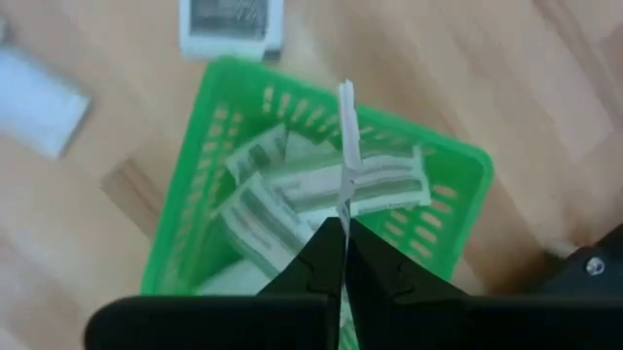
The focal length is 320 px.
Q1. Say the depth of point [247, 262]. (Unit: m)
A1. about 0.153 metres

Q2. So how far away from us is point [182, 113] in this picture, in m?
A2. about 0.161 metres

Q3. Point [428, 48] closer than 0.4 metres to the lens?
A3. yes

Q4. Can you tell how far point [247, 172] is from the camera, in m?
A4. about 0.145 metres

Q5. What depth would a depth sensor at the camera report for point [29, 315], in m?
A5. about 0.171 metres

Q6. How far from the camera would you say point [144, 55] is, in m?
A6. about 0.155 metres

